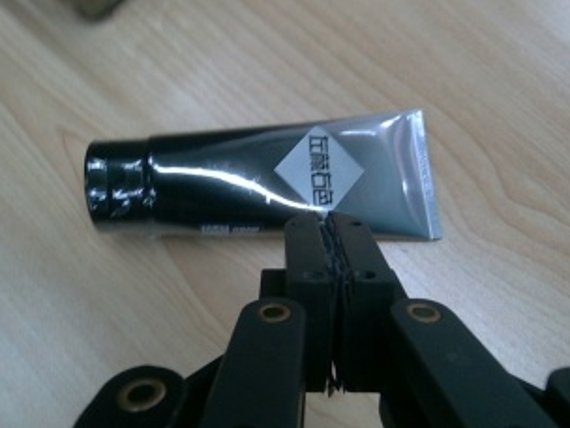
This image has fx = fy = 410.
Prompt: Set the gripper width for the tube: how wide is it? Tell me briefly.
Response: A grasp on the tube requires a jaw opening of about 0.041 meters.

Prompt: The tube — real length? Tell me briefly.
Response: Judging from the image, the tube is about 0.144 meters long.

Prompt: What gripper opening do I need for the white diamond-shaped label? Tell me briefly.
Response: The real width of the white diamond-shaped label is roughly 0.028 meters.

